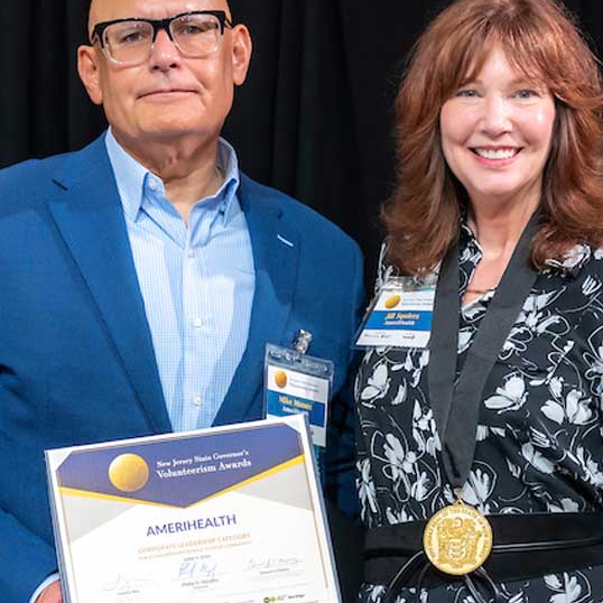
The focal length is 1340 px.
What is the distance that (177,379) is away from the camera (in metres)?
2.18

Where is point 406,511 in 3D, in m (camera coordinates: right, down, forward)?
(0.16, 0.33, 2.09)

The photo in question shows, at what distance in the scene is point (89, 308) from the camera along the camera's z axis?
214 cm

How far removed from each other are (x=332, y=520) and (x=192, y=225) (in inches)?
49.1

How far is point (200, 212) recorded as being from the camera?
2326 mm

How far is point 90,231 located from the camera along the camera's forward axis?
220 cm

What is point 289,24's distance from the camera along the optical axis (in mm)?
3349

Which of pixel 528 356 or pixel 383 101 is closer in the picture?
pixel 528 356

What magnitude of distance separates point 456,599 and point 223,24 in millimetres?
1068

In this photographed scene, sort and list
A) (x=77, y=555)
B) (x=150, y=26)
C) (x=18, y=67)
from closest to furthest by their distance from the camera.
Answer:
(x=77, y=555) → (x=150, y=26) → (x=18, y=67)

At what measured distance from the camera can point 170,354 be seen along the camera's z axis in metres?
2.18

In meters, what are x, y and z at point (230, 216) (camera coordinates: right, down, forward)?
(-0.13, -0.15, 2.38)

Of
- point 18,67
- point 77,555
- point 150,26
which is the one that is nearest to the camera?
point 77,555

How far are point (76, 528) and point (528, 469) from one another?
67cm

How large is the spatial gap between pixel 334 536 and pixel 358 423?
1.19 meters

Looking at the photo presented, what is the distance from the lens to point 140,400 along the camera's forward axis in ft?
6.91

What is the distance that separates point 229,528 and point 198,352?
1.16 ft

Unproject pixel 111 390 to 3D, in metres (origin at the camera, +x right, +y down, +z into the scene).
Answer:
(-0.30, 0.14, 2.11)

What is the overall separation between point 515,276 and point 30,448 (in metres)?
0.81

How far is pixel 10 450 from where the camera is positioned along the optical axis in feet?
6.98

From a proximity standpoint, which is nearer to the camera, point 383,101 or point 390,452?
point 390,452

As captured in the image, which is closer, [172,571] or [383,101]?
[172,571]

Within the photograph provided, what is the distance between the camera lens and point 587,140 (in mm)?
2159
